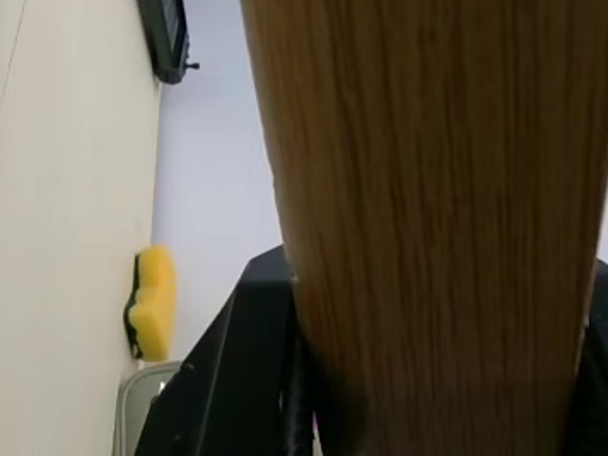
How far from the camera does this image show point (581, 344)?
0.063 m

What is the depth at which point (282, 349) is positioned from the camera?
0.069 metres

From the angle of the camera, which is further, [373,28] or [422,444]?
[422,444]

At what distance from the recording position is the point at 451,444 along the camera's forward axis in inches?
2.79

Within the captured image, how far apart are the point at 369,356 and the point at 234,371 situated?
0.043 ft

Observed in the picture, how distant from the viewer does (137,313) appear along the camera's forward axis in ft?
1.682

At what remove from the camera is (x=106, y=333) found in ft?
1.560

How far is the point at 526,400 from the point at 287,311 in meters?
0.026

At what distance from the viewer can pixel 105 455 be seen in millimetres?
459

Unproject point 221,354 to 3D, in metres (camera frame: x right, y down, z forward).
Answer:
(-0.008, 0.013, 0.069)

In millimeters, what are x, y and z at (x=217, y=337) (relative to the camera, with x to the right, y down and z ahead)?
(-9, 11, 71)

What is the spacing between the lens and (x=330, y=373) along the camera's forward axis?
0.069 metres

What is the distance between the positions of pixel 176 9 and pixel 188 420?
0.660 metres

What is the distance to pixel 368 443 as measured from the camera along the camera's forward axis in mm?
73

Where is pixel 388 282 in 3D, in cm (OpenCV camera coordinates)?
(0.7, 0.5, 5.9)

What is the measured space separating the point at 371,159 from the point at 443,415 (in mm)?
29

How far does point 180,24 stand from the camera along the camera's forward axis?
69.0 cm

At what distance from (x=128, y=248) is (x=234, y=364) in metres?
0.509
